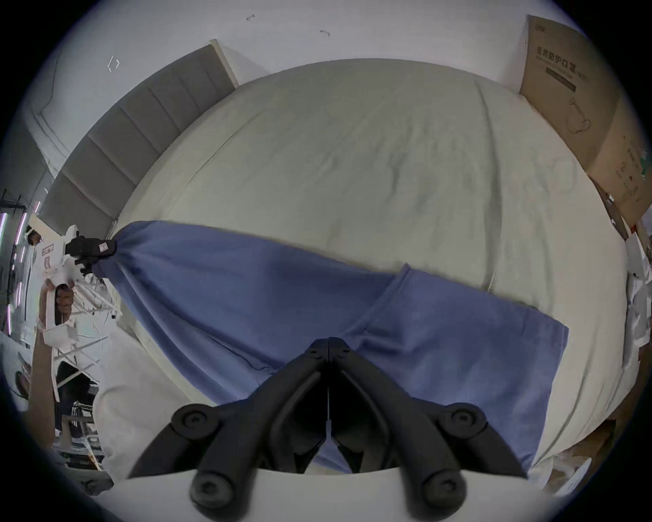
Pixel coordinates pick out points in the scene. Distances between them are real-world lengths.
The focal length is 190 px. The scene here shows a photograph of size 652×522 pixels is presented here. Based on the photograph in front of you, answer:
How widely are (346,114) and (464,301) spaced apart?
325mm

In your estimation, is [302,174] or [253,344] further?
[302,174]

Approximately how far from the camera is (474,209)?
6.12 inches

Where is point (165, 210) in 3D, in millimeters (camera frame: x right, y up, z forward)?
(-312, 98, 281)

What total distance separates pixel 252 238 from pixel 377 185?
14.5 cm

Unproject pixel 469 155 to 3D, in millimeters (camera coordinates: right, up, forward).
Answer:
(191, 141, 184)

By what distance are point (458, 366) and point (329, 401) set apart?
4.10 inches

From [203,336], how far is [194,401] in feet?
0.260

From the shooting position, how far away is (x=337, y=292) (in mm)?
156

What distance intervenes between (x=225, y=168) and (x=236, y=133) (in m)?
0.141

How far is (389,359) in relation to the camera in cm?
12.8

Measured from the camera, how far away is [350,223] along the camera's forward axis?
7.01 inches

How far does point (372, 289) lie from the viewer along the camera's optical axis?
0.491ft

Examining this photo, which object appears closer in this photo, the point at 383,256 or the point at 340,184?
the point at 383,256

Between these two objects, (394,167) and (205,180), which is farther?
(205,180)

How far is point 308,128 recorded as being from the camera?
26.8 cm

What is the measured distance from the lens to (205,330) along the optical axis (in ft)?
0.555

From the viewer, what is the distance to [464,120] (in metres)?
0.218

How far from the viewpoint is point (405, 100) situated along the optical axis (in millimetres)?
268

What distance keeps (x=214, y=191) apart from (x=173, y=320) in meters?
0.196

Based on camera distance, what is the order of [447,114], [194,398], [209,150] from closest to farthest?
[194,398] → [447,114] → [209,150]

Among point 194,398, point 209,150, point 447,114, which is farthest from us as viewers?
point 209,150

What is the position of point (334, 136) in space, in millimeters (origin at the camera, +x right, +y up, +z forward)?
(13, 183, 244)
